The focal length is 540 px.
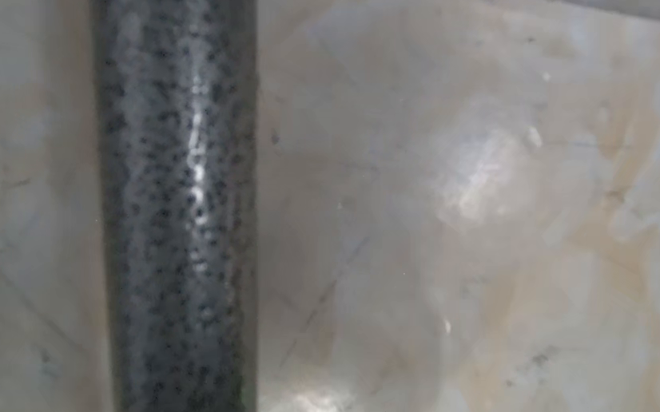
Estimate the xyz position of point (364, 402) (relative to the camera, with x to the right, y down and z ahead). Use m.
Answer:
(0.007, 0.037, 0.114)

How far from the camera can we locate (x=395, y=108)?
9.8 cm

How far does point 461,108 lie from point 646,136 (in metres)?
0.038

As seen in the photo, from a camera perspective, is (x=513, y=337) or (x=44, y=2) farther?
(x=513, y=337)

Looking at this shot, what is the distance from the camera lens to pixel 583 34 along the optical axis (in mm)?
100

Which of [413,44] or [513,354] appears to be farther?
[513,354]

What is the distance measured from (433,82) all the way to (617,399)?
7.7cm

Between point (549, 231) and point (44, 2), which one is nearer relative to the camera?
point (44, 2)

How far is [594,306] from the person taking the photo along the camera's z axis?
116 millimetres

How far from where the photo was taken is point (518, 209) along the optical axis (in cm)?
10.8

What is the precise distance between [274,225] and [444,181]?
33mm

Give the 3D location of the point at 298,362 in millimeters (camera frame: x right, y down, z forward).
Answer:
(-7, 28, 109)

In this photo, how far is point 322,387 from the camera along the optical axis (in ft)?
0.366

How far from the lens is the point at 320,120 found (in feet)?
0.317

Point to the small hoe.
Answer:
(173,188)

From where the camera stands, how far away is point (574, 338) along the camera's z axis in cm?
11.8

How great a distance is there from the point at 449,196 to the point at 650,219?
0.042 metres

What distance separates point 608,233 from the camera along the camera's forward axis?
0.112 meters
